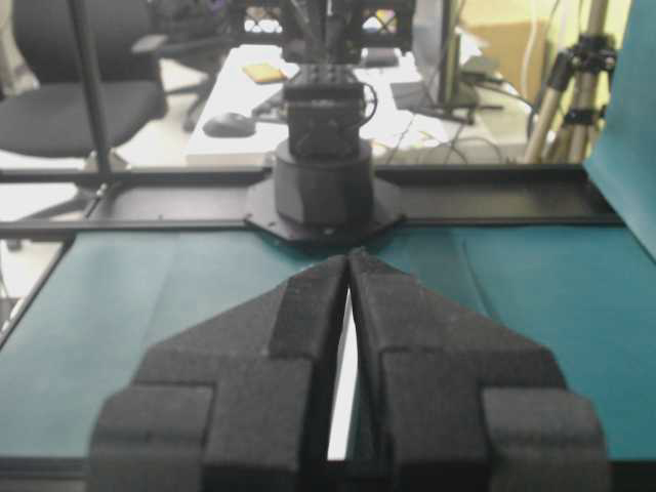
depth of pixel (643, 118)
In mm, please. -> 781
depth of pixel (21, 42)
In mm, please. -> 1927
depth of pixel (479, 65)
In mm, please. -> 1785
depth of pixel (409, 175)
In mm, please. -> 951
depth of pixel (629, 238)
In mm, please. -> 814
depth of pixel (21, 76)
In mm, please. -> 2009
